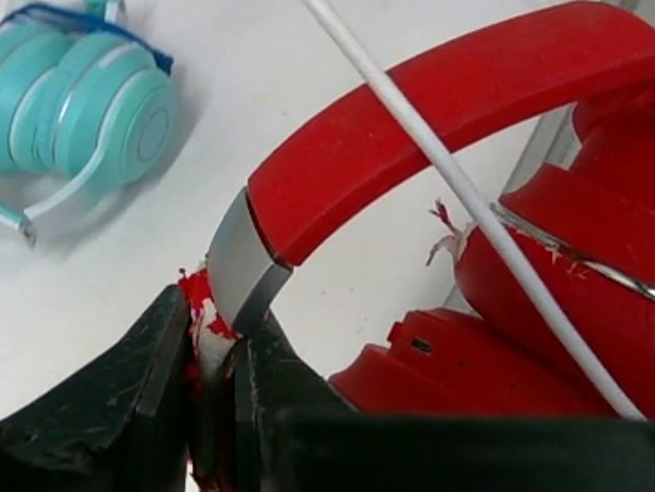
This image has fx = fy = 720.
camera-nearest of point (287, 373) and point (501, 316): point (287, 373)
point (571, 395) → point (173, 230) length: 31.1 centimeters
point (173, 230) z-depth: 41.7 centimeters
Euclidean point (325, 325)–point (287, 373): 30.5 centimeters
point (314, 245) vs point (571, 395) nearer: point (314, 245)
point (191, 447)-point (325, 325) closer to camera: point (191, 447)
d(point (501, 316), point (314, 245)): 5.1 centimeters
